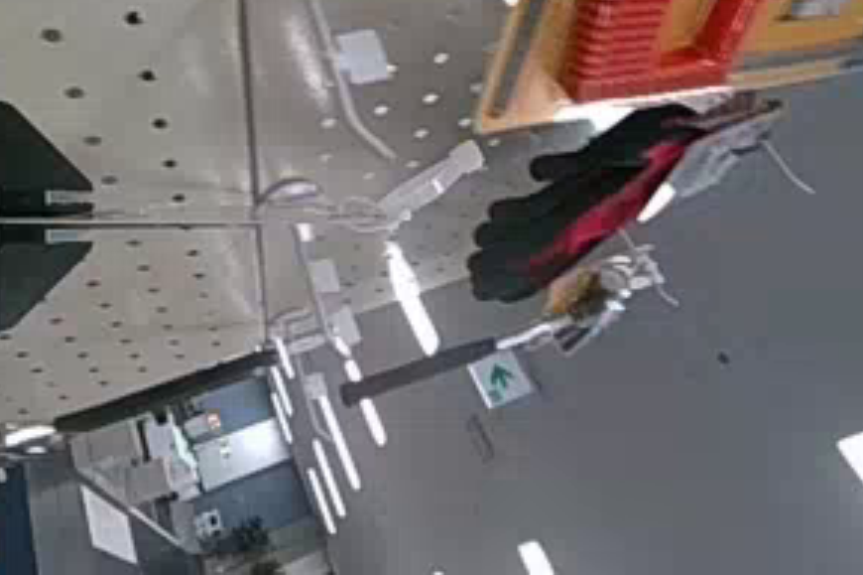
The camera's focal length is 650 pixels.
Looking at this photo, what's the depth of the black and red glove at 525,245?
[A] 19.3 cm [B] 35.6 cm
B
